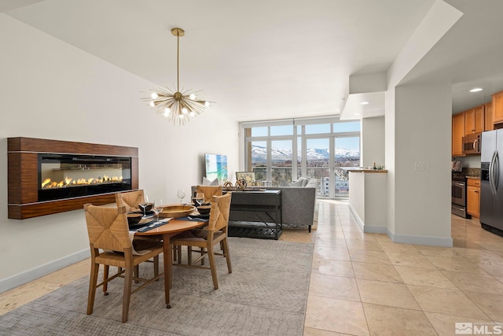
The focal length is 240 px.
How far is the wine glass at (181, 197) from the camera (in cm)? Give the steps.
Endpoints: (181, 189), (181, 204)
True size ≈ 17.2 cm
Size in the image = 204 − 189 = 15 px
Depth = focal length × true size ÷ size in the image = 240 × 17.2 ÷ 15 = 275.2 cm
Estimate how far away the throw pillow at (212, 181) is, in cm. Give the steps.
Endpoints: (202, 181), (219, 181)
True size ≈ 38.6 cm
Size in the image = 219 − 202 = 17 px
Depth = focal length × true size ÷ size in the image = 240 × 38.6 ÷ 17 = 544.9 cm
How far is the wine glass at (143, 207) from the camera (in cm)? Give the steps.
Endpoints: (144, 199), (144, 216)
True size ≈ 16.5 cm
Size in the image = 216 − 199 = 17 px
Depth = focal length × true size ÷ size in the image = 240 × 16.5 ÷ 17 = 232.9 cm
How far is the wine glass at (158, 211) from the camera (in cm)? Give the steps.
Endpoints: (162, 200), (156, 218)
True size ≈ 18.2 cm
Size in the image = √((162 − 156)² + (218 − 200)²) = 19 px
Depth = focal length × true size ÷ size in the image = 240 × 18.2 ÷ 19 = 229.9 cm
